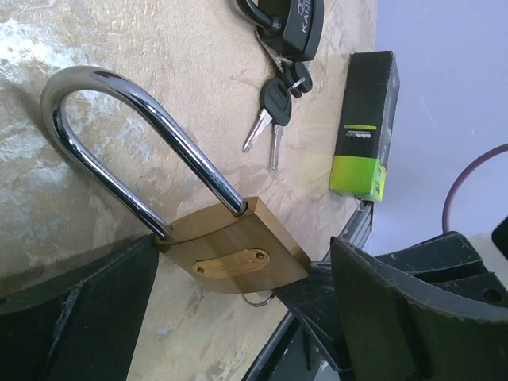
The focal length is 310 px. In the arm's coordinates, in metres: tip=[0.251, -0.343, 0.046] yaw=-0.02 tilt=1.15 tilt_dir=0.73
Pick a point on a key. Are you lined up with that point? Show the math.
Key: pixel (256, 298)
Going straight down, the gripper lands at: (180, 231)
Error right in the picture ≈ 0.090 m
Error up in the picture ≈ -0.083 m
Picture right, in the arm's axes = (cos(yaw), sin(yaw)) = (cos(-0.02), sin(-0.02)) = (1.000, -0.020)
Picture up, in the arm's axes = (-sin(yaw), cos(yaw)) = (0.020, 1.000)
Move = error right × picture right + error up × picture up = 0.090 × (1.000, -0.020) + (-0.083) × (0.020, 1.000) = (0.088, -0.085) m
Goal = tip + move = (0.251, -0.343) + (0.088, -0.085) = (0.339, -0.428) m
Distance to move = √(0.088² + (-0.085)²) = 0.122 m
Lined up (within 0.02 m)? 0.122 ≥ 0.02, so no
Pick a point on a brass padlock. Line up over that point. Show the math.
Brass padlock: pixel (233, 255)
Going straight down, the gripper lands at: (180, 231)
Error right in the picture ≈ -0.018 m (measured in the arm's xy plane; from this camera angle, the point appears right of the landing spot)
Error up in the picture ≈ 0.002 m
Picture right, in the arm's axes = (cos(yaw), sin(yaw)) = (cos(-0.02), sin(-0.02)) = (1.000, -0.020)
Picture up, in the arm's axes = (-sin(yaw), cos(yaw)) = (0.020, 1.000)
Move = error right × picture right + error up × picture up = -0.018 × (1.000, -0.020) + 0.002 × (0.020, 1.000) = (-0.018, 0.002) m
Goal = tip + move = (0.251, -0.343) + (-0.018, 0.002) = (0.233, -0.341) m
Distance to move = √((-0.018)² + 0.002²) = 0.018 m
Lined up to begin with (within 0.02 m)? 0.018 < 0.02, so yes
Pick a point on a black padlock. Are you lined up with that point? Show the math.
Black padlock: pixel (292, 24)
Going straight down, the gripper lands at: (180, 231)
Error right in the picture ≈ 0.078 m
Error up in the picture ≈ 0.124 m
Picture right, in the arm's axes = (cos(yaw), sin(yaw)) = (cos(-0.02), sin(-0.02)) = (1.000, -0.020)
Picture up, in the arm's axes = (-sin(yaw), cos(yaw)) = (0.020, 1.000)
Move = error right × picture right + error up × picture up = 0.078 × (1.000, -0.020) + 0.124 × (0.020, 1.000) = (0.080, 0.122) m
Goal = tip + move = (0.251, -0.343) + (0.080, 0.122) = (0.331, -0.221) m
Distance to move = √(0.080² + 0.122²) = 0.146 m
Lined up (within 0.02 m)? 0.146 ≥ 0.02, so no
